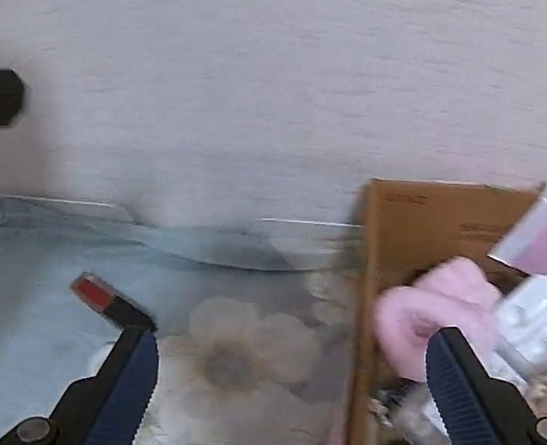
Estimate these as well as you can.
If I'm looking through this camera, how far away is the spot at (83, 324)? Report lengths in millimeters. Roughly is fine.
341 mm
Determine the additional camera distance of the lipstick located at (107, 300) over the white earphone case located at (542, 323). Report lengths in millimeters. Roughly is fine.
76 mm
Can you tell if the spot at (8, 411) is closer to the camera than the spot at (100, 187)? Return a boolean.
true
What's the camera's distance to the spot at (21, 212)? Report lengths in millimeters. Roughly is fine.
413 mm
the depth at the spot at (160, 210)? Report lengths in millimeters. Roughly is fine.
391 mm
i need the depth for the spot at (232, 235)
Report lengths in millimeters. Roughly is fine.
377 mm
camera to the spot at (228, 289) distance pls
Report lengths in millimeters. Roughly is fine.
353 mm
